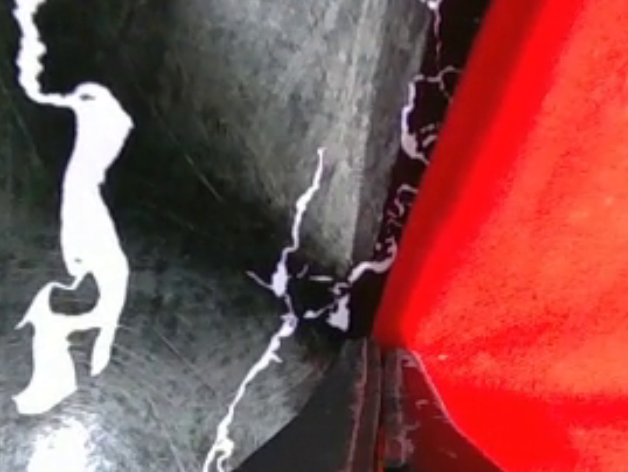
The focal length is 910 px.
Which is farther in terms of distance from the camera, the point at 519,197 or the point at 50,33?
the point at 519,197

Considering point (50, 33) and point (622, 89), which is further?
point (622, 89)

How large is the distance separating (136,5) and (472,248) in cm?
6.2

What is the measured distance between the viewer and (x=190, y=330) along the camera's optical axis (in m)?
0.140

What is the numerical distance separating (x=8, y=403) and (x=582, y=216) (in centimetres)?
9.2

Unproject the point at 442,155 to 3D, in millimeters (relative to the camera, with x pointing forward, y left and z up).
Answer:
(135, -19, 12)

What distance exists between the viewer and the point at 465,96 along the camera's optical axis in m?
0.131

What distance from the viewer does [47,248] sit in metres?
0.125

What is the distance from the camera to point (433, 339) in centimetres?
15.0

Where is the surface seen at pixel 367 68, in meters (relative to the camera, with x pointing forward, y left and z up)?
(0.127, -0.008, 0.023)

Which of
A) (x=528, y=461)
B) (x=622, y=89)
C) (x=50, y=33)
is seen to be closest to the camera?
(x=50, y=33)

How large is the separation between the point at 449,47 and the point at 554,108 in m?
0.018

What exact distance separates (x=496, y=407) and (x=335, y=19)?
8.0cm

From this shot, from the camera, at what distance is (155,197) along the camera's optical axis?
126 mm

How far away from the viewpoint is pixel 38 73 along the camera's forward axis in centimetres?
11.2

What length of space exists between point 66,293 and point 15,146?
24 mm

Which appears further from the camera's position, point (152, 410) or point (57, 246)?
point (152, 410)

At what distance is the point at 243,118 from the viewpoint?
0.124 meters

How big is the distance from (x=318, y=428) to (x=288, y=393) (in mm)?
52

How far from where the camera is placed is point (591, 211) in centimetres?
14.5

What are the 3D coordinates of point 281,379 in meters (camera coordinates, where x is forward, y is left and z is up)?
(0.152, 0.005, -0.024)

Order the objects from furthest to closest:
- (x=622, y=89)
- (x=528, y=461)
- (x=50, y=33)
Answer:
(x=528, y=461)
(x=622, y=89)
(x=50, y=33)

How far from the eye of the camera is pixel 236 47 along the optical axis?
0.390ft
